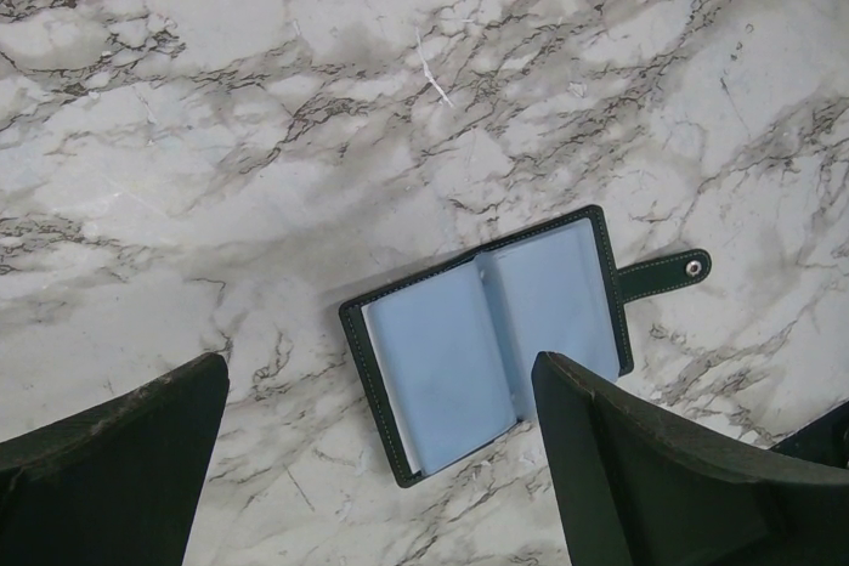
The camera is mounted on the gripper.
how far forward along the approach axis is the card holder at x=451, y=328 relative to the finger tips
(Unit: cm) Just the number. 7.6
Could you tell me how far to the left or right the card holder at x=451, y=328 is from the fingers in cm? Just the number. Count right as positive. 2.9
